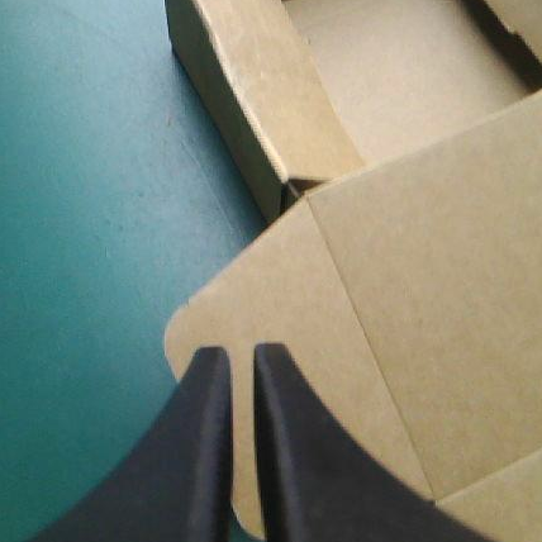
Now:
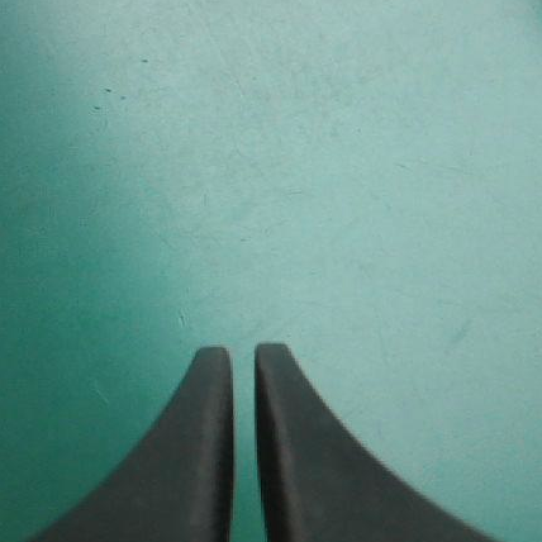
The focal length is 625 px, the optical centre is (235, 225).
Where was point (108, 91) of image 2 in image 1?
[105, 226]
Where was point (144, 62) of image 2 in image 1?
[138, 197]
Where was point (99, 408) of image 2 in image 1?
hidden
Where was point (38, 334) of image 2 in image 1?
[44, 463]
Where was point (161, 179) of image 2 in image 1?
[154, 310]
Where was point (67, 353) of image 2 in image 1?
[70, 481]
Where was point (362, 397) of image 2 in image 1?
hidden
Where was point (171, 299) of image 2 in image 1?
hidden
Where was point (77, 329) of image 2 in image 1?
[79, 458]
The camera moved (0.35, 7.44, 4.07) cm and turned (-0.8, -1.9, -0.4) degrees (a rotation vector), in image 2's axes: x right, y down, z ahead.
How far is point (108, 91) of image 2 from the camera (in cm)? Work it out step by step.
Match in image 1: (105, 226)
Lens distortion: small
With the camera's turn undone = (105, 226) rotated by (0.8, 1.9, 0.4) degrees = (126, 216)
Shift in y = 216 - 91 = 125 px
Pixels from centre = 216 - 225 = -9 px
Depth = (focal length * move down - pixels from centre * move ahead) / shift = (625 * 7.44 - (-9) * 4.07) / 125 = (4650 - (-36.63)) / 125 = 4686.63 / 125 = 37.5 cm
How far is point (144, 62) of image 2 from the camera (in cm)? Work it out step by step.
Match in image 1: (138, 197)
Lens distortion: small
With the camera's turn undone = (138, 197) rotated by (0.8, 1.9, 0.4) degrees = (159, 188)
Shift in y = 188 - 62 = 126 px
Pixels from centre = 188 - 225 = -37 px
Depth = (focal length * move down - pixels from centre * move ahead) / shift = (625 * 7.44 - (-37) * 4.07) / 126 = (4650 - (-150.59)) / 126 = 4800.59 / 126 = 38.1 cm
